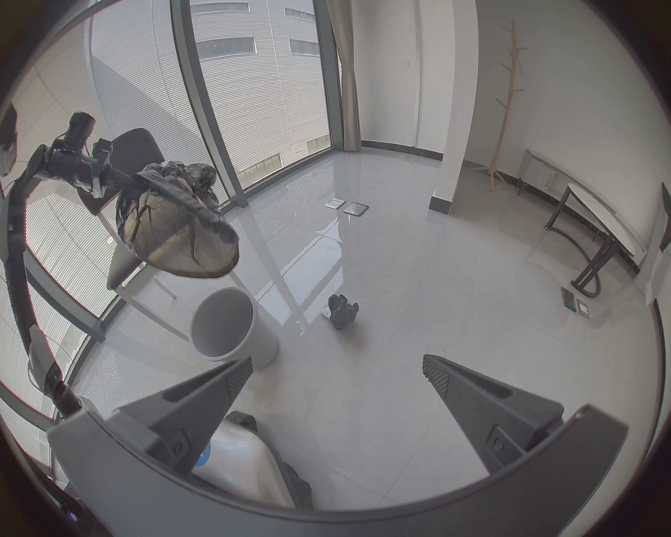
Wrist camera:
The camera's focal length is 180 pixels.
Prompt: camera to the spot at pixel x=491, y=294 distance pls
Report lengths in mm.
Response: That's 650 mm.

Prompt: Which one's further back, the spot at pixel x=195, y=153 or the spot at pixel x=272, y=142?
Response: The spot at pixel x=272, y=142 is more distant.

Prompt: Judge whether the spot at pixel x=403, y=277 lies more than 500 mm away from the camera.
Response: Yes.

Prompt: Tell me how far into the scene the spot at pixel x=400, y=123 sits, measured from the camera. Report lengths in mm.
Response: The camera is 1709 mm from the spot at pixel x=400, y=123.

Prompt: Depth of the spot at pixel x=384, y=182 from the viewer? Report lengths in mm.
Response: The camera is 1370 mm from the spot at pixel x=384, y=182.

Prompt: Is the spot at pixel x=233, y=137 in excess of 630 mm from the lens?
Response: Yes.

